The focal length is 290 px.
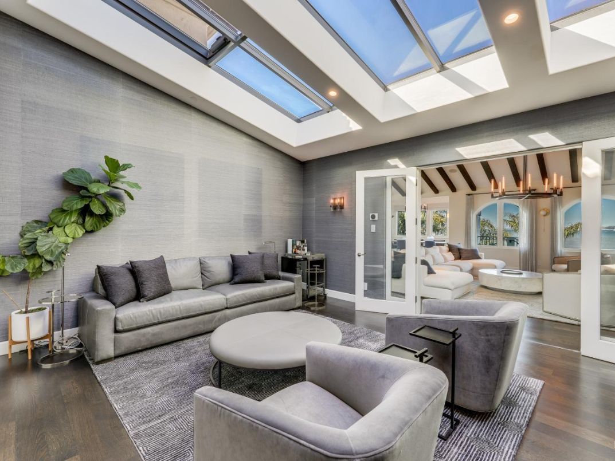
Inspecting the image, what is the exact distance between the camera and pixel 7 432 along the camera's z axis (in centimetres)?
189

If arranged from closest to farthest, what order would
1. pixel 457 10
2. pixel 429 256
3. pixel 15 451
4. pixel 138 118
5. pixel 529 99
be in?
pixel 15 451 < pixel 457 10 < pixel 529 99 < pixel 138 118 < pixel 429 256

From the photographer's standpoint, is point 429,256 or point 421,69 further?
point 429,256

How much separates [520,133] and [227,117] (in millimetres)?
4035

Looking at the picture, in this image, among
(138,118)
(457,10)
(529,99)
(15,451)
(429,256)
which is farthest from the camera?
(429,256)

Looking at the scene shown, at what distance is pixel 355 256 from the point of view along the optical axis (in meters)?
5.23

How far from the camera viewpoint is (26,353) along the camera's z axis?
10.2ft

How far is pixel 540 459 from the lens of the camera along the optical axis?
5.60ft

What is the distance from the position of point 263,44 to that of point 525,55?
8.00ft

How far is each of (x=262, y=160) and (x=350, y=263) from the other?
8.17ft

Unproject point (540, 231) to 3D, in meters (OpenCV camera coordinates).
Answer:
(6.69, 0.02, 8.39)

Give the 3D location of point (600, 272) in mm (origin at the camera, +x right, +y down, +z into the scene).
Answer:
(3061, 442, 3052)

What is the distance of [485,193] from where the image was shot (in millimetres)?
9105

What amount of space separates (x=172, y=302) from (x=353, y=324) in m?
2.35

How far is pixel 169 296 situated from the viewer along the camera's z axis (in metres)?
3.56

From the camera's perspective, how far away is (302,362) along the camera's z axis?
2156 mm

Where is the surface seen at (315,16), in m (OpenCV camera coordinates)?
(0.08, -2.22, 3.04)

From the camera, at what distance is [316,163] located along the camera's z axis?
19.5 feet

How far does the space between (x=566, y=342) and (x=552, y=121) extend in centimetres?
258

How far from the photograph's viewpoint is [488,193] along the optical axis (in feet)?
29.7

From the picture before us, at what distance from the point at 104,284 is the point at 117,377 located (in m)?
1.12

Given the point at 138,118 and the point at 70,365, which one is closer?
the point at 70,365

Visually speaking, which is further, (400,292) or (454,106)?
(400,292)
